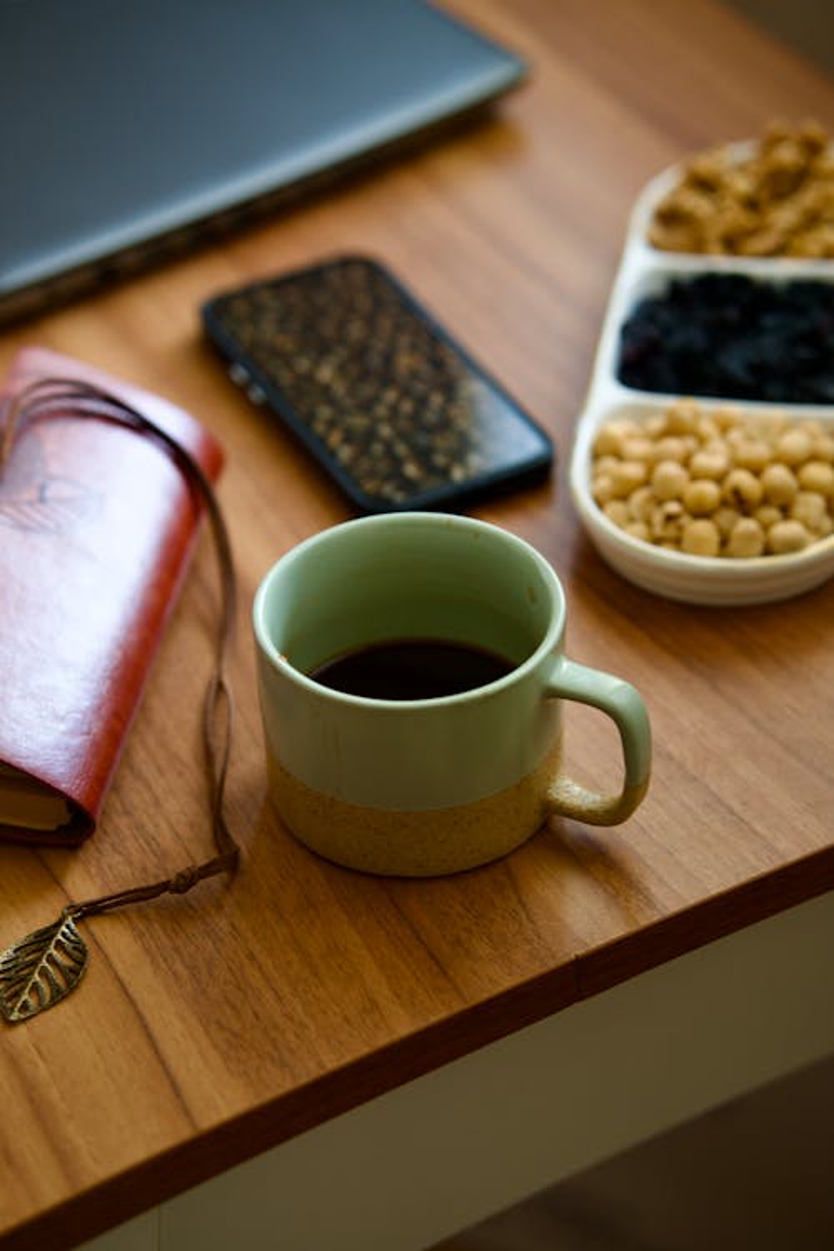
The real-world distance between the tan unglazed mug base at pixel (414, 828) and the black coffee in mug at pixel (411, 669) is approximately 2.2 inches.
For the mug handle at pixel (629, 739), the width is 1.1 inches.
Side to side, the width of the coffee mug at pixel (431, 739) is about 4.2 inches.
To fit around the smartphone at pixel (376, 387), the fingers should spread 2.6 inches.
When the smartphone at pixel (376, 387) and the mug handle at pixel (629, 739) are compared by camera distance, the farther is the smartphone.
